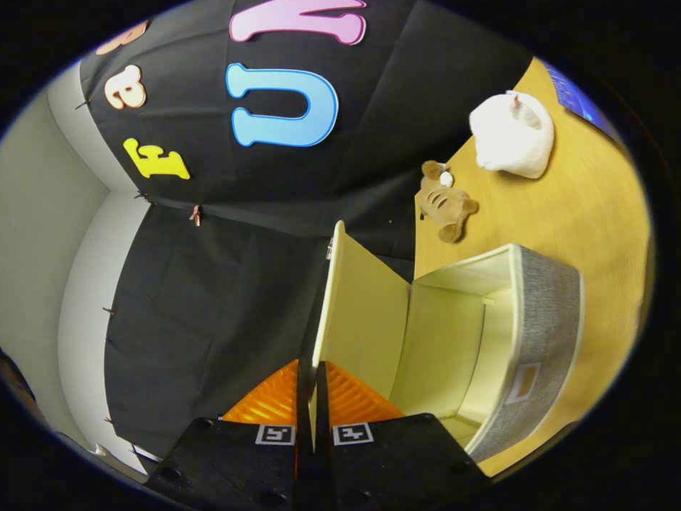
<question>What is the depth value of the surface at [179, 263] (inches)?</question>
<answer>The camera is 38.2in from the surface at [179, 263].</answer>
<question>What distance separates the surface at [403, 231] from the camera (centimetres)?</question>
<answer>107.9cm from the camera.</answer>
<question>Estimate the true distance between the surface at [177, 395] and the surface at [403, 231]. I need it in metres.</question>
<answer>Somewhere around 1.371m.</answer>
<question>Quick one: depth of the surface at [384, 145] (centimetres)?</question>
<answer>The camera is 63.9cm from the surface at [384, 145].</answer>
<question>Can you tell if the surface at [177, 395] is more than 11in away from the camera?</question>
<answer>Yes.</answer>
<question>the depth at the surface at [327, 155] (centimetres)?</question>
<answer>The camera is 71.7cm from the surface at [327, 155].</answer>
